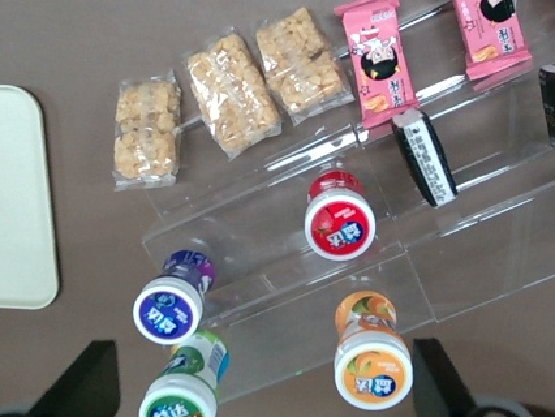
Prompt: What distance is the green gum from the camera at? Write "NOT_FOUND" for anything that's not in the picture.
Response: Looks like 376 mm.

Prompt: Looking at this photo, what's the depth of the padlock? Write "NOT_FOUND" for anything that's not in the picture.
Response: NOT_FOUND

